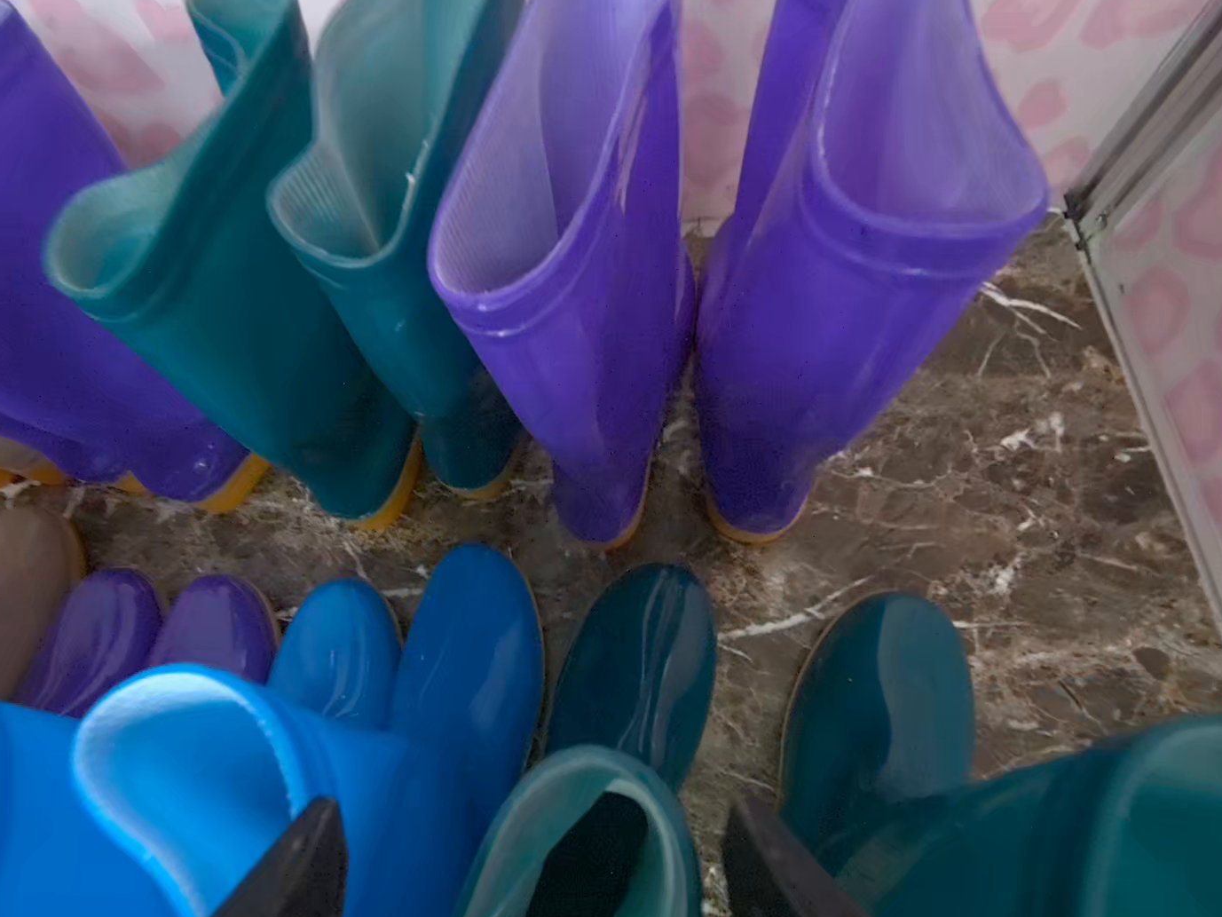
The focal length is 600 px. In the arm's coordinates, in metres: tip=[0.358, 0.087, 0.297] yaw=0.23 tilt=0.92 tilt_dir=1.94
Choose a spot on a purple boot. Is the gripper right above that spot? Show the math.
Purple boot: pixel (892, 196)
Spot straight below the gripper: (613, 805)
Offset right in the picture ≈ 0.092 m
Offset up in the picture ≈ 0.141 m
Picture right, in the arm's axes = (cos(yaw), sin(yaw)) = (cos(0.23), sin(0.23)) = (0.974, 0.228)
Picture up, in the arm's axes = (-sin(yaw), cos(yaw)) = (-0.228, 0.974)
Move = offset right × picture right + offset up × picture up = 0.092 × (0.974, 0.228) + 0.141 × (-0.228, 0.974) = (0.057, 0.158) m
New position = tip + move = (0.358, 0.087) + (0.057, 0.158) = (0.415, 0.245) m
Distance to move = √(0.057² + 0.158²) = 0.168 m
Lined up (within 0.02 m)? 0.168 ≥ 0.02, so no
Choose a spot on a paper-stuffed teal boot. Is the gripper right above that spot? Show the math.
Paper-stuffed teal boot: pixel (413, 45)
Spot straight below the gripper: (613, 805)
Offset right in the picture ≈ -0.049 m
Offset up in the picture ≈ 0.236 m
Picture right, in the arm's axes = (cos(yaw), sin(yaw)) = (cos(0.23), sin(0.23)) = (0.974, 0.228)
Picture up, in the arm's axes = (-sin(yaw), cos(yaw)) = (-0.228, 0.974)
Move = offset right × picture right + offset up × picture up = -0.049 × (0.974, 0.228) + 0.236 × (-0.228, 0.974) = (-0.102, 0.219) m
New position = tip + move = (0.358, 0.087) + (-0.102, 0.219) = (0.256, 0.306) m
Distance to move = √((-0.102)² + 0.219²) = 0.242 m
Lined up (within 0.02 m)? 0.242 ≥ 0.02, so no
